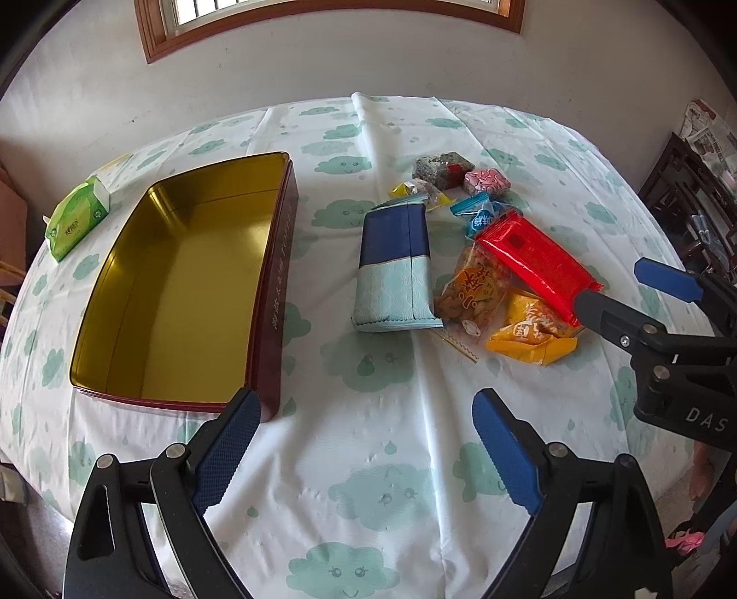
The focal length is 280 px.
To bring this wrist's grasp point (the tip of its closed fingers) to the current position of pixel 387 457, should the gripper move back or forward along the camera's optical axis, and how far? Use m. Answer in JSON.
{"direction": "forward", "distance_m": 0.027}

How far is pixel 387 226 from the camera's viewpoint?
0.217 metres

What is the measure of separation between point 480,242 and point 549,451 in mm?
183

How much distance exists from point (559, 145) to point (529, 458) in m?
0.584

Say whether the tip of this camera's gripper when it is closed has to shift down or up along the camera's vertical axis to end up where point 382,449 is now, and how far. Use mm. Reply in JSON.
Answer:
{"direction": "down", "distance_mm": 48}

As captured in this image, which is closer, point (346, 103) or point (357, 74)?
point (346, 103)

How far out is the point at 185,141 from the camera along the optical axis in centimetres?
38.4

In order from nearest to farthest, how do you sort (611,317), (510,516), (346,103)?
1. (611,317)
2. (510,516)
3. (346,103)

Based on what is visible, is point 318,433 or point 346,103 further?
point 346,103

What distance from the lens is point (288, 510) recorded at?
139 mm

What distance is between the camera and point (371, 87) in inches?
34.90

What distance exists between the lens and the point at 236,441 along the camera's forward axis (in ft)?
0.285

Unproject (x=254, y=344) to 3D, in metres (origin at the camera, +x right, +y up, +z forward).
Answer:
(-0.059, -0.016, 0.140)

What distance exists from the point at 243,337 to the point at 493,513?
21.2 cm

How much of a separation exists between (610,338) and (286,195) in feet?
0.789

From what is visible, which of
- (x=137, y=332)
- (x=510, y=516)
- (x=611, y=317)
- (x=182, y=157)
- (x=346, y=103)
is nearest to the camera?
(x=611, y=317)

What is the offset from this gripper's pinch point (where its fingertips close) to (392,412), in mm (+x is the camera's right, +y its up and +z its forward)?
(16, -28, 41)

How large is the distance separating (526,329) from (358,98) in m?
0.479

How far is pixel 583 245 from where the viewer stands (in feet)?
0.813

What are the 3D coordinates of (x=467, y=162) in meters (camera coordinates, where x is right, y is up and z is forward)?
(0.110, 0.166, 0.268)

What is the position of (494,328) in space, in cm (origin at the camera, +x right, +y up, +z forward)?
(9.5, -1.1, 19.6)

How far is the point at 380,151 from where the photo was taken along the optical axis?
307 mm

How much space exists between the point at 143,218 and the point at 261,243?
0.491 ft

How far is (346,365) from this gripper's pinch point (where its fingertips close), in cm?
5.8

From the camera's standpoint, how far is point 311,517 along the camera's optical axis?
0.451 feet

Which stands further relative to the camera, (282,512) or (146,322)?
(146,322)

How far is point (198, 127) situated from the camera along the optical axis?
41.6cm
